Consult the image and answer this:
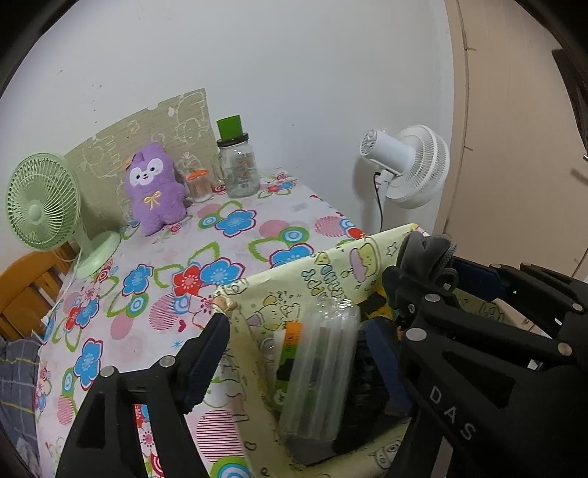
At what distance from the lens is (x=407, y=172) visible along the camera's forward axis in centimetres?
59.9

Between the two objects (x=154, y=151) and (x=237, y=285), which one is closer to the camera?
(x=237, y=285)

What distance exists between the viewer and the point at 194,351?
0.079 meters

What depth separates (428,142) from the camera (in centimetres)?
52.1

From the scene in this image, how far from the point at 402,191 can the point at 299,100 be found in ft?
1.345

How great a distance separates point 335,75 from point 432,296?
2.373ft

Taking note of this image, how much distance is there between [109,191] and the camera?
0.446 metres

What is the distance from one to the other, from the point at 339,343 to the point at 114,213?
2.209 ft

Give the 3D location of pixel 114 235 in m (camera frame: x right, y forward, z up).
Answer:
(-0.478, 0.448, 0.058)

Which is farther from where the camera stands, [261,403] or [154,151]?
[154,151]

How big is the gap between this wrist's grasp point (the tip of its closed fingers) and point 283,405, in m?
0.063

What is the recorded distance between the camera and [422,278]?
0.353 feet

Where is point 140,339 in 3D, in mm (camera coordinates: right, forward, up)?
(-215, 243, -113)

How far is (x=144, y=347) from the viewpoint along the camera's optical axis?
23.3cm

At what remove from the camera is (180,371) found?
68 mm

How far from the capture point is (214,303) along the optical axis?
6.02 inches

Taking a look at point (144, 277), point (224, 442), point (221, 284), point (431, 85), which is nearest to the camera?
point (224, 442)

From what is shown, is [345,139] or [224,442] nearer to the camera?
[224,442]

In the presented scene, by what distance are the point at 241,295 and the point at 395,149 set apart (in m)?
0.615

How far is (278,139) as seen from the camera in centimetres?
59.3

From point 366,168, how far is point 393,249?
68.6cm

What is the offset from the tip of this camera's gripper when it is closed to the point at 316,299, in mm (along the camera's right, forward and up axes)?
(19, 70, -4)

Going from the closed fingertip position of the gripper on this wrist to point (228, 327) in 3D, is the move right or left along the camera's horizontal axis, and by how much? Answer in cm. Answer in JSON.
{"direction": "left", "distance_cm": 3.4}

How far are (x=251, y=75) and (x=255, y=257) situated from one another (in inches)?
19.41

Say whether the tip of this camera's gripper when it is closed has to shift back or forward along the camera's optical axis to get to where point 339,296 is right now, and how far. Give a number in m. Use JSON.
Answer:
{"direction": "forward", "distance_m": 0.079}

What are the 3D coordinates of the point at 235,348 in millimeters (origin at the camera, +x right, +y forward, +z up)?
(-41, 139, -61)

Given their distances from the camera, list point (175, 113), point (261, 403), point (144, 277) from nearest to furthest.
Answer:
point (261, 403), point (144, 277), point (175, 113)
